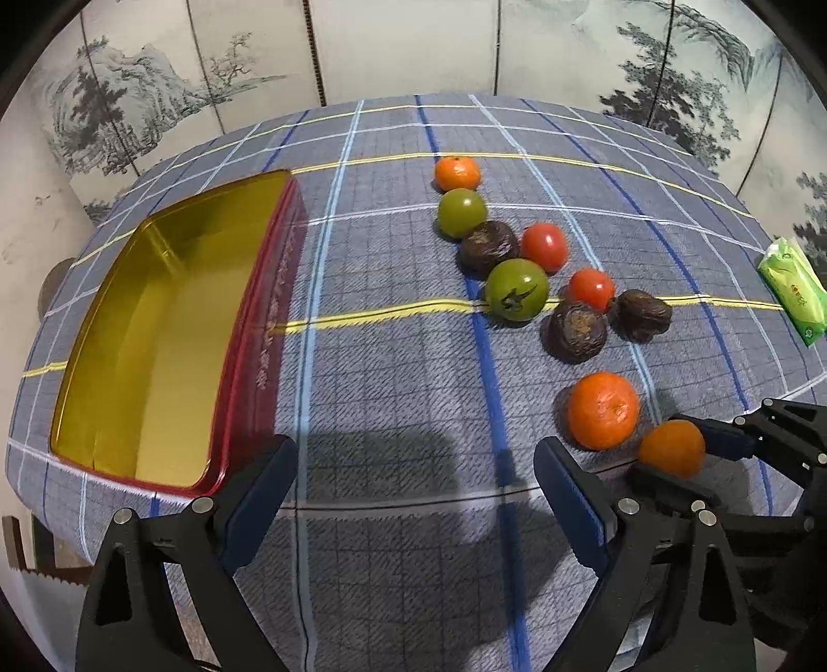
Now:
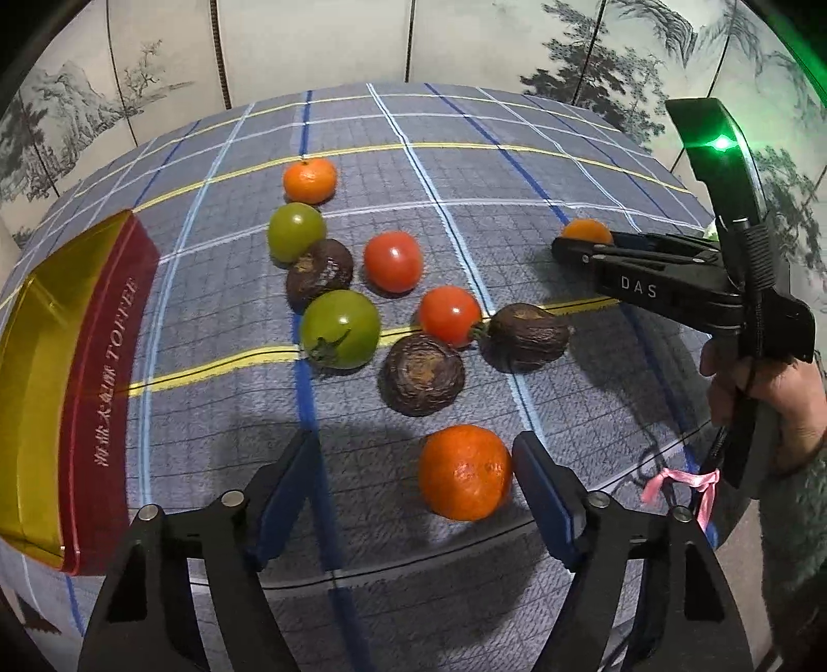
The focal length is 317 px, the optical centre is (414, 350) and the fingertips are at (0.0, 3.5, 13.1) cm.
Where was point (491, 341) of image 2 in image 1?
[618, 315]
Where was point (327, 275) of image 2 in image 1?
[504, 247]
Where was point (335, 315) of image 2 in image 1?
[520, 275]
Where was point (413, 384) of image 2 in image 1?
[576, 334]
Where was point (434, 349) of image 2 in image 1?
[588, 311]
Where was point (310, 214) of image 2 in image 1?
[477, 199]
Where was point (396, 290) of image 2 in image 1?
[548, 269]
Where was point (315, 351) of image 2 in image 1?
[507, 299]
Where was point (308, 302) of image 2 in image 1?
[492, 264]
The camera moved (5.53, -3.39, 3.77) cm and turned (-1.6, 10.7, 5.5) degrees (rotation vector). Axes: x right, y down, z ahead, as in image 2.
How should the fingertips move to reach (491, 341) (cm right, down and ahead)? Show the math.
In image 1: (618, 315)
Lens distortion: too large to triangulate
Estimated depth ≈ 15.0 cm
Right of the camera = (x - centre x) · depth / focal length = (491 - 414) · 15.0 / 317 = 3.6 cm
Down from the camera = (y - centre y) · depth / focal length = (341 - 350) · 15.0 / 317 = -0.4 cm
Offset = (right, down, depth) - fingertips = (3.6, -0.4, 15.0) - (0.0, 3.5, 13.1) = (3.6, -3.9, 1.9) cm
Between the fingers? no
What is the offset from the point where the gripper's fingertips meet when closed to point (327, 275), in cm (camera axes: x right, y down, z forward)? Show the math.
In image 1: (504, 247)
Lens distortion: too large to triangulate
Estimated depth ≈ 14.6 cm
Right of the camera ≈ -4.2 cm
Down from the camera ≈ -3.6 cm
Offset = (right, down, depth) - fingertips = (-4.2, -3.6, 14.6) - (0.0, 3.5, 13.1) = (-4.2, -7.1, 1.5) cm
Between the fingers? no
